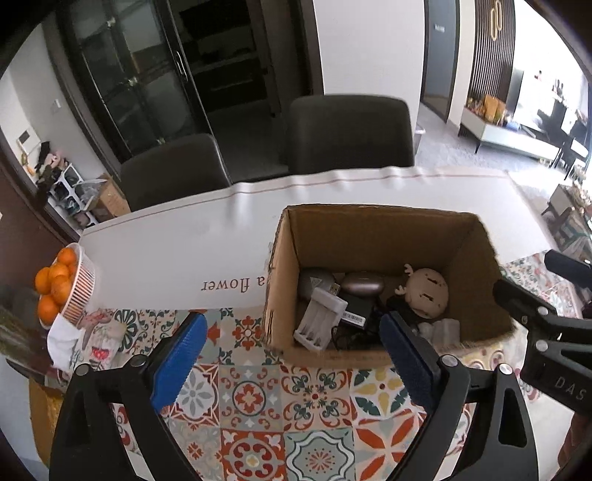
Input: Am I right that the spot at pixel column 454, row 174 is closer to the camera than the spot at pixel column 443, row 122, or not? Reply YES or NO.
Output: YES
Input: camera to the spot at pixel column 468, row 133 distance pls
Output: 168.2 cm
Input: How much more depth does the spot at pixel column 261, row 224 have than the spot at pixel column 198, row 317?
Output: 34.0 cm
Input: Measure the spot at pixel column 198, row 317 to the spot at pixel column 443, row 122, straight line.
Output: 322.8 cm
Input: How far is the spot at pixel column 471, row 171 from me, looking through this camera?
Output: 46.2 cm
